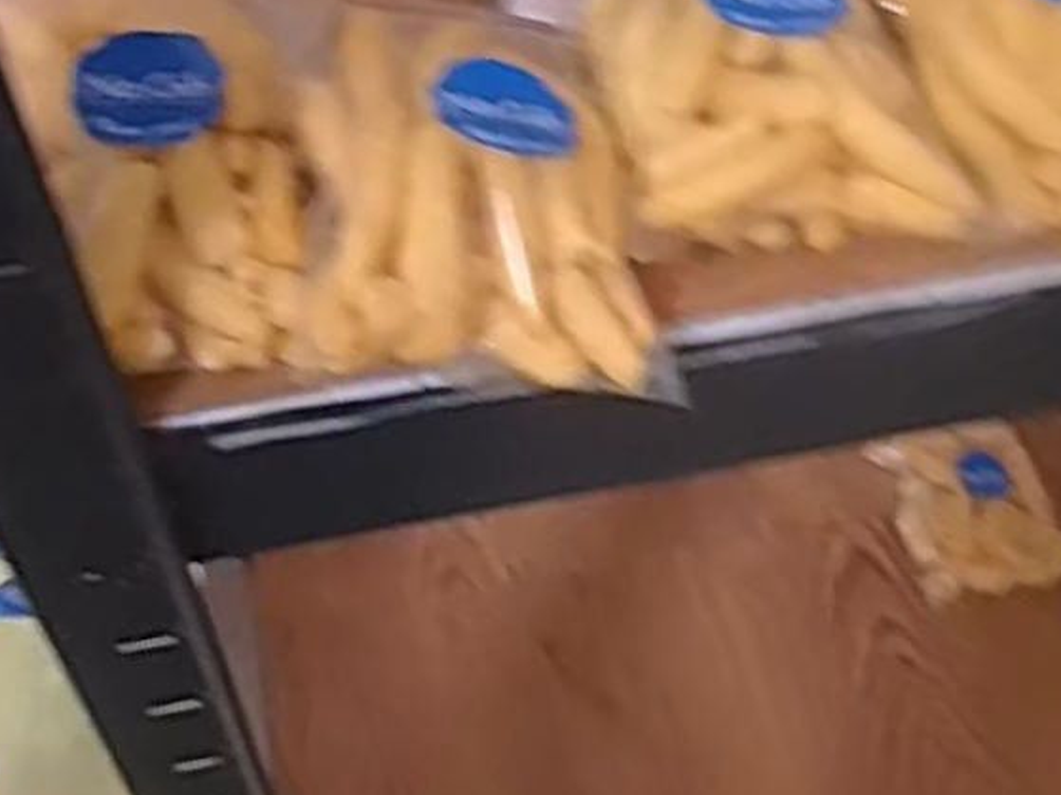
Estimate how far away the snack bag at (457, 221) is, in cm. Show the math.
Opposite edges: (463, 6), (463, 368)
Real span ≈ 6.7 cm
Apparent span = 368 - 6 = 362 px
Focal length ≈ 1470 px
Depth = focal length × real span / apparent span = 1470 × 6.7 / 362 = 27.2 cm
